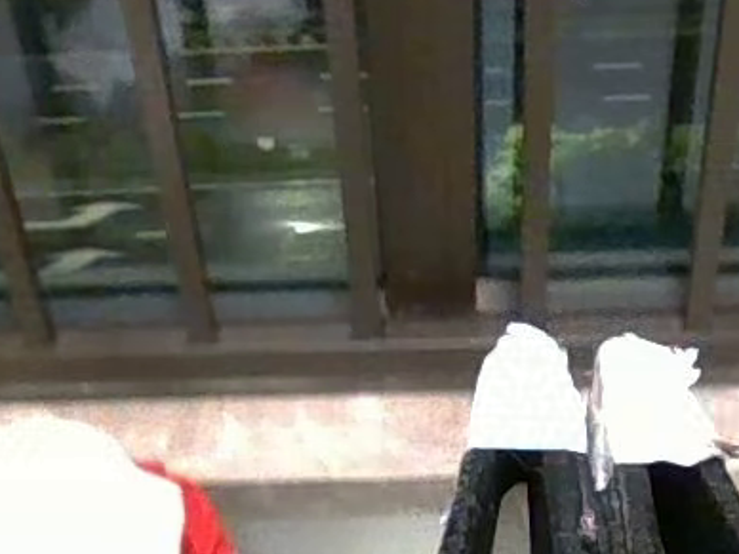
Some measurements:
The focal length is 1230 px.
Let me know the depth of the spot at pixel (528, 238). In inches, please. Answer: 35.4 in
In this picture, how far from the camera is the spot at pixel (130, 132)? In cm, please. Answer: 91.1 cm
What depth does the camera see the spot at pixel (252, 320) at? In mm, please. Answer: 979 mm
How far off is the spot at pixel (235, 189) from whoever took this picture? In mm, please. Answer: 933 mm
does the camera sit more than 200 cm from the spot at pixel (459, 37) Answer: No
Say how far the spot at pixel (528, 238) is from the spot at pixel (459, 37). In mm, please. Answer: 156 mm
